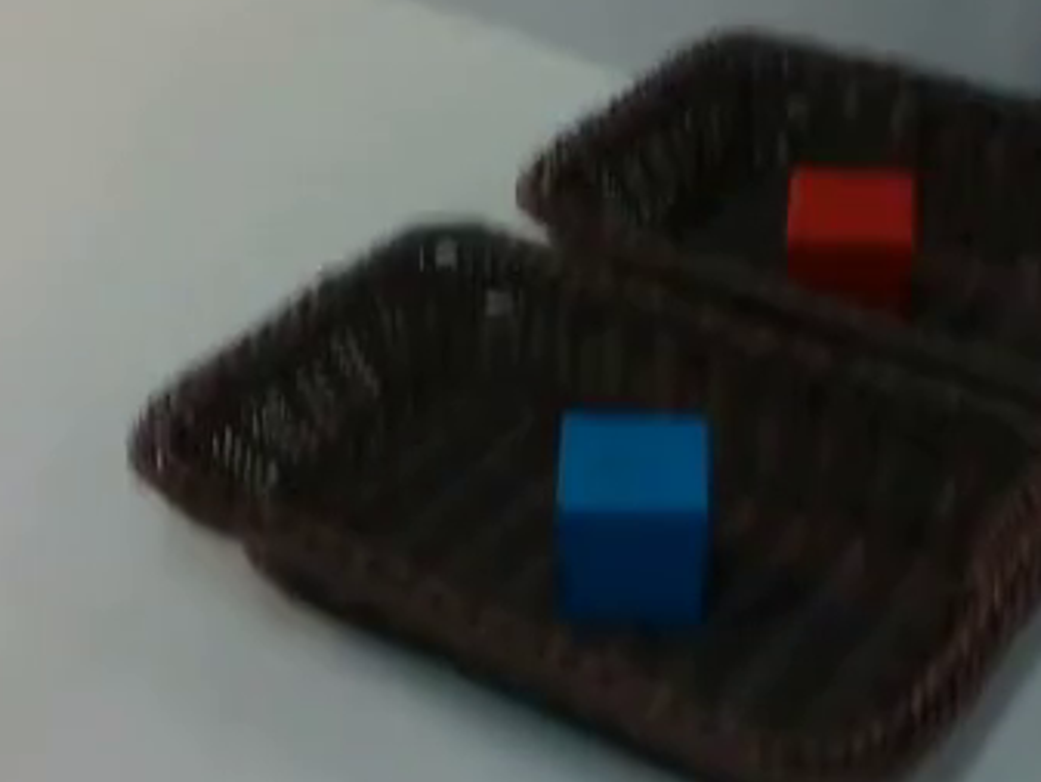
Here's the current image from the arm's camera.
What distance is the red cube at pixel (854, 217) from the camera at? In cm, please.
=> ~72.3 centimeters
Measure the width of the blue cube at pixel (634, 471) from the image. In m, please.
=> ~0.048 meters
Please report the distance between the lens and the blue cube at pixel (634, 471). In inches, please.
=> ~23.9 inches
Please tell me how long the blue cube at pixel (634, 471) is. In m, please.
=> ~0.069 meters
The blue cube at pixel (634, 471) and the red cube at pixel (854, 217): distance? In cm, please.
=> ~17.6 centimeters
